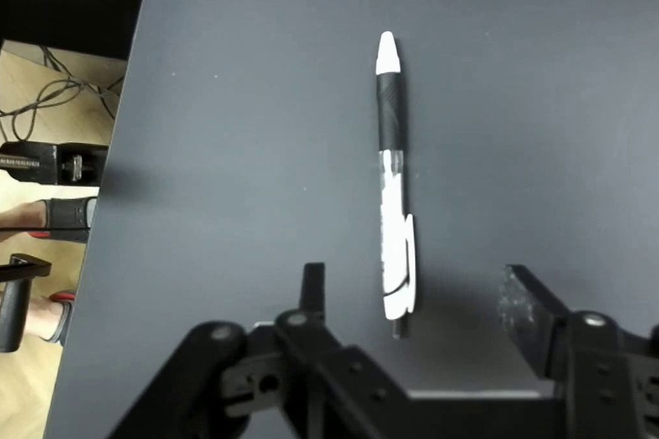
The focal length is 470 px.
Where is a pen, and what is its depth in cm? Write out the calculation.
Position in the image: (397, 224)
Opposite edges: (391, 33), (400, 336)
Size in pixels = √((400 - 391)² + (336 - 33)²) = 303 px
Physical size ≈ 14.0 cm
Depth = focal length · physical size / size in pixels = 470 · 14.0 / 303 = 21.7 cm
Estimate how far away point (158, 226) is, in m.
0.256
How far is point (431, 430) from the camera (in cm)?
7.6
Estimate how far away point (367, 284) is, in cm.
22.6
